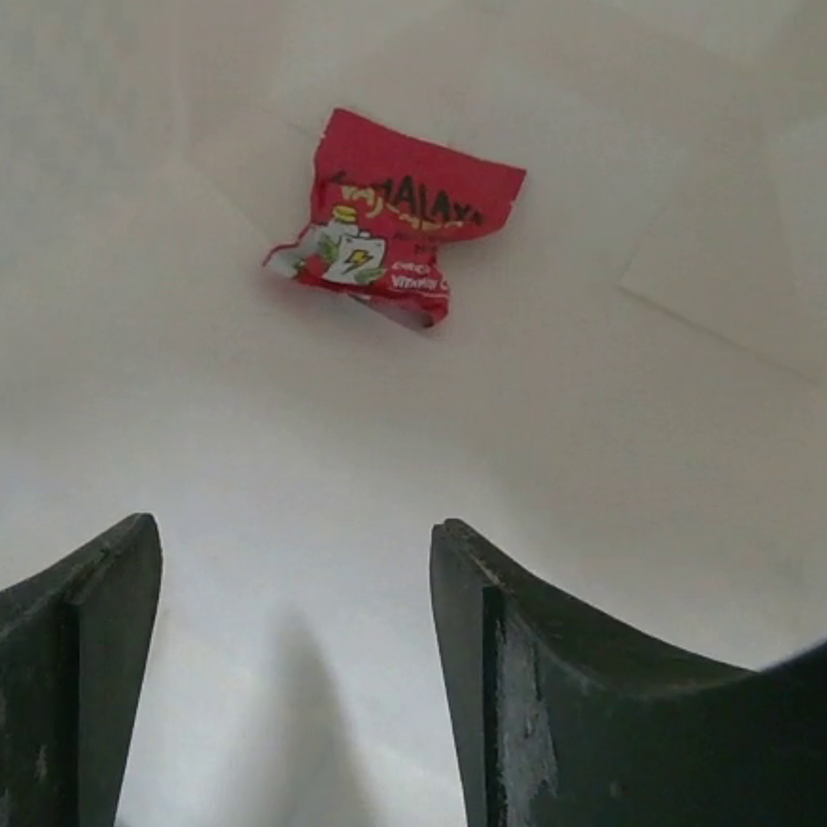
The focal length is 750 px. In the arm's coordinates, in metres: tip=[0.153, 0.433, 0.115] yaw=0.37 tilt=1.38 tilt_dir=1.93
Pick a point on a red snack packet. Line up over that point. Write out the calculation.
Red snack packet: at (394, 222)
Going straight down, the gripper lands at: (289, 645)
Error right in the picture ~ 0.040 m
Error up in the picture ~ 0.175 m
Picture right, in the arm's axes = (cos(yaw), sin(yaw)) = (cos(0.37), sin(0.37)) = (0.932, 0.362)
Picture up, in the arm's axes = (-sin(yaw), cos(yaw)) = (-0.362, 0.932)
Move = error right * picture right + error up * picture up = 0.040 * (0.932, 0.362) + 0.175 * (-0.362, 0.932) = (-0.026, 0.178) m
Target = tip + move = (0.153, 0.433) + (-0.026, 0.178) = (0.127, 0.611) m
Distance to move = sqrt((-0.026)**2 + 0.178**2) = 0.180 m
Lined up to begin with (within 0.02 m)? 0.180 >= 0.02, so no
